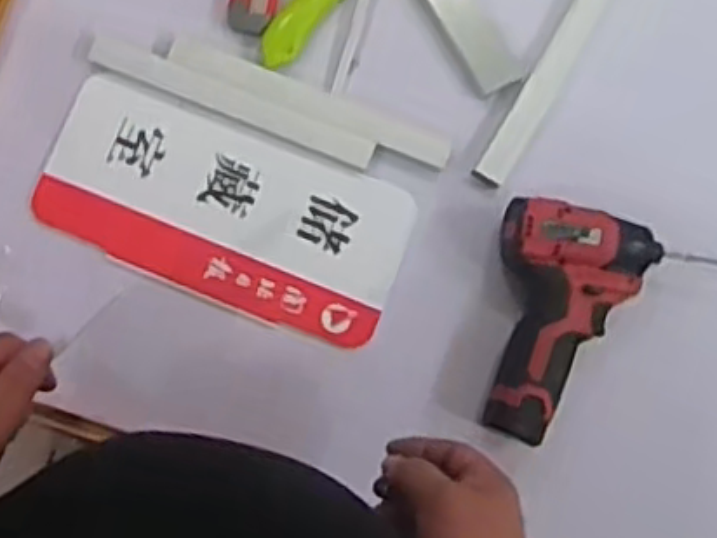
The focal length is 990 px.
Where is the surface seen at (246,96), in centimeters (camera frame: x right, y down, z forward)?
(-9.5, -14.6, 82.7)

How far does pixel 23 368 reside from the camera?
60.0cm

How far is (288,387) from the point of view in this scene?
78.9 centimetres

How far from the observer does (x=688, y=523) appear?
910mm

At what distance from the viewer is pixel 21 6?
0.799m

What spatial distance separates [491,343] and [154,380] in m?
0.275

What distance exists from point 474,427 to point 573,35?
336mm

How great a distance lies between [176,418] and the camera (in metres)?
0.754

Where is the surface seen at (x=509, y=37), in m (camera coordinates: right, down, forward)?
(0.129, -0.200, 0.864)

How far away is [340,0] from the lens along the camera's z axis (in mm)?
846

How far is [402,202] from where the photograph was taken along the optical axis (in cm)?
83.3

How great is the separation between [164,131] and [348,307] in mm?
212

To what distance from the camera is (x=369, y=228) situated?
0.827 m

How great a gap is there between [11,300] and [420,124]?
1.210 feet

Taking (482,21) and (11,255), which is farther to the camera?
(482,21)

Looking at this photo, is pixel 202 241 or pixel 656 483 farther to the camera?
pixel 656 483

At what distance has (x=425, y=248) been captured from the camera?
832 millimetres

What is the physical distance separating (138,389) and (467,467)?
253 mm

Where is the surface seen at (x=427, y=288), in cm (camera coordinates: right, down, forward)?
(5.5, 1.5, 82.7)

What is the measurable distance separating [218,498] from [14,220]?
14.67 inches
